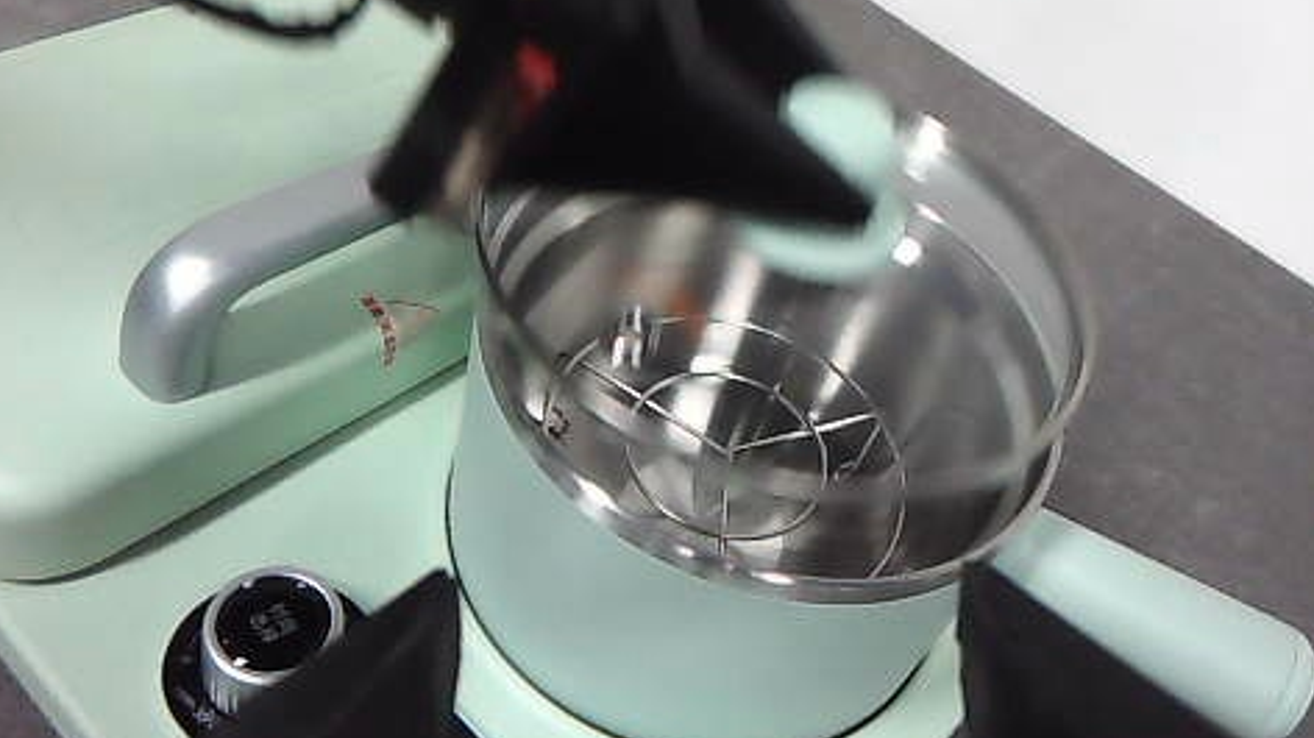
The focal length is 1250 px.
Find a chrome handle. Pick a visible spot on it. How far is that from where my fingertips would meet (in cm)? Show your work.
Where the fingertips would meet: at (717, 608), depth ≈ 12.3 cm
Chrome handle: at (299, 221), depth ≈ 32.9 cm
Forward = object depth - fingertip depth = 32.9 - 12.3 = 20.6 cm
Right of the fingertips ≈ -10.8 cm
Down from the fingertips ≈ -5.2 cm
Distance = √(forward² + right² + down²) = √(20.6² + (-10.8)² + (-5.2)²) = 23.8 cm
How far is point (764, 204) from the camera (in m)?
0.27
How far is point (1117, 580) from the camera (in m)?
0.33
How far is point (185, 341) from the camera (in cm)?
31.8
